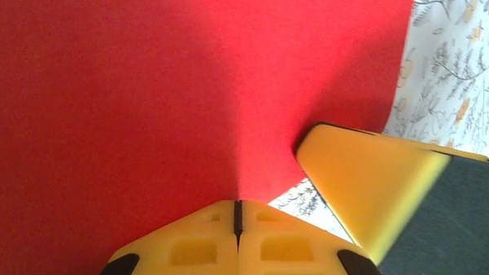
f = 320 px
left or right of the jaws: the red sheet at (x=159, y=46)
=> left
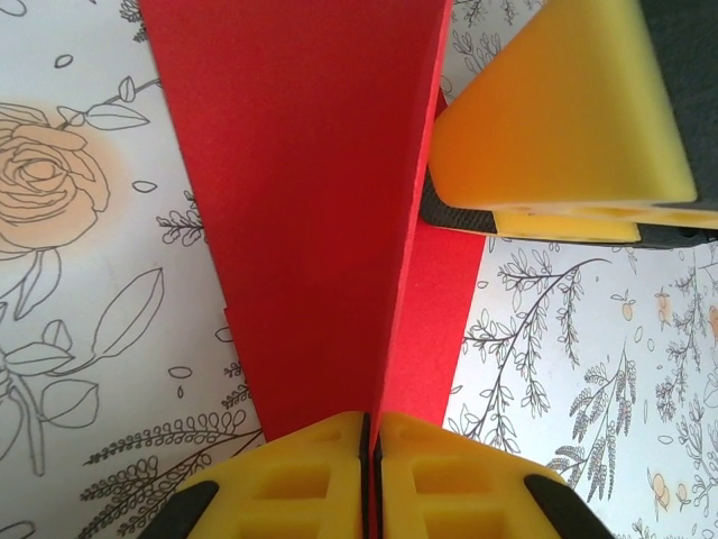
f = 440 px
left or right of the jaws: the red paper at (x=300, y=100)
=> left
